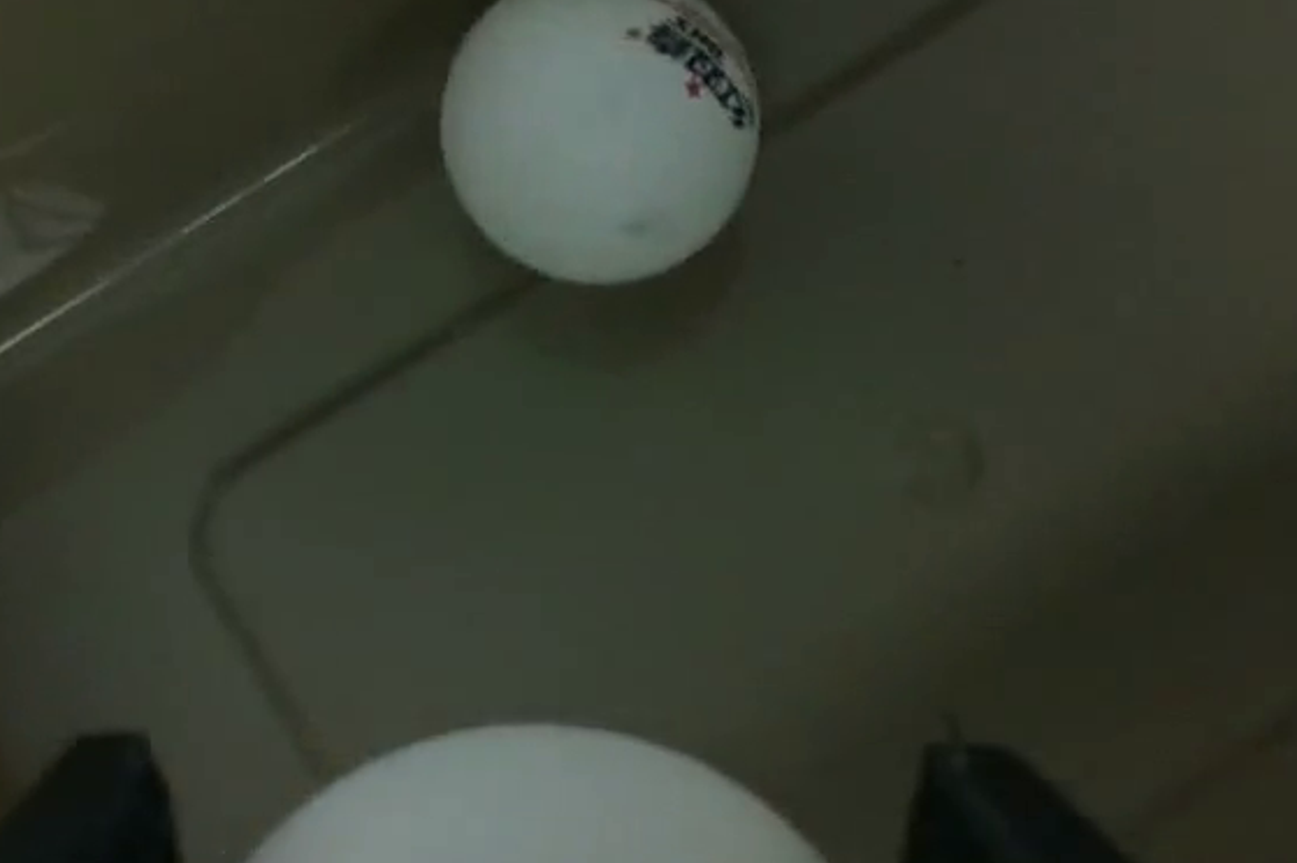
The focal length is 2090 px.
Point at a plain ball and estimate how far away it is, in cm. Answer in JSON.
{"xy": [604, 105], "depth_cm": 25.2}
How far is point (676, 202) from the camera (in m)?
0.256
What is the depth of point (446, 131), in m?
0.270
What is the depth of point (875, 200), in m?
0.286
